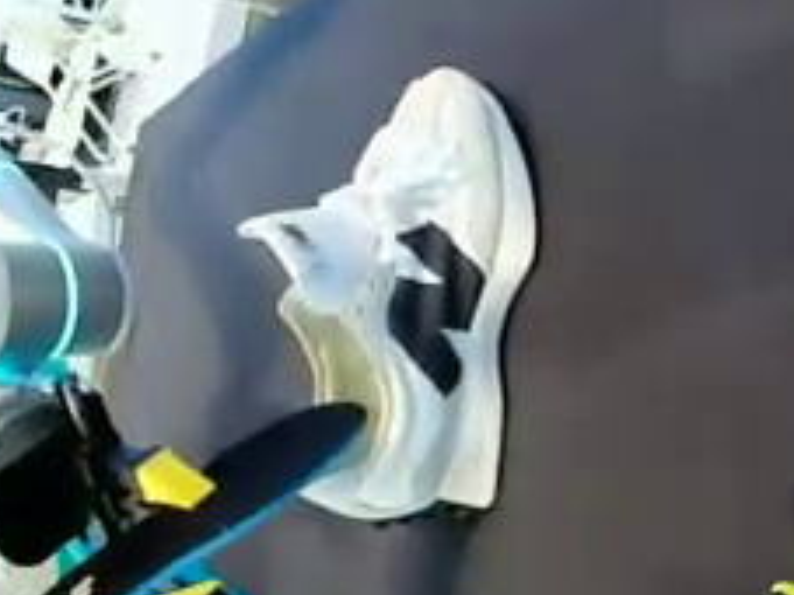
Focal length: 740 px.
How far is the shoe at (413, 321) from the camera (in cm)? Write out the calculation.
True size ≈ 22.6 cm
Opposite edges: (369, 146), (460, 505)
Apparent size = √((460 − 369)² + (505 − 146)²) = 370 px
Depth = focal length × true size / apparent size = 740 × 22.6 / 370 = 45.2 cm
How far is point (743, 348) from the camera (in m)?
0.347
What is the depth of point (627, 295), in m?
0.400
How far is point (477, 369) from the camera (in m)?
0.446
